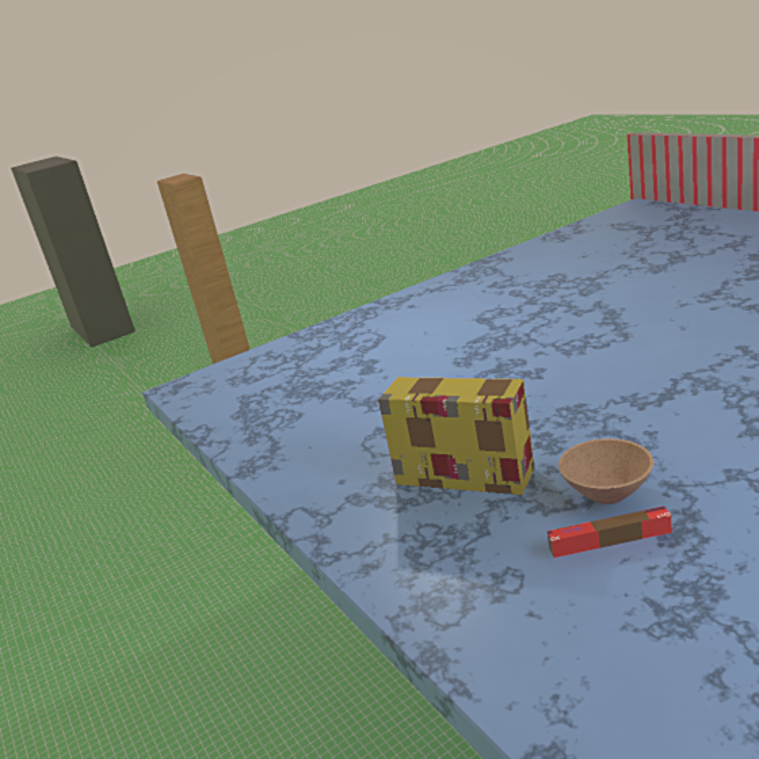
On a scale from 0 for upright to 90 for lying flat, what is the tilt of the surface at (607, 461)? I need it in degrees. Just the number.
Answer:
38
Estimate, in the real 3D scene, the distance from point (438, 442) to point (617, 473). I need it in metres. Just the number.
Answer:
0.172
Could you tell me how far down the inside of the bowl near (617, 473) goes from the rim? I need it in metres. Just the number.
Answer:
0.029
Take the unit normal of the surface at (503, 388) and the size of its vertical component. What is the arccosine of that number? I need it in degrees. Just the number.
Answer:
0
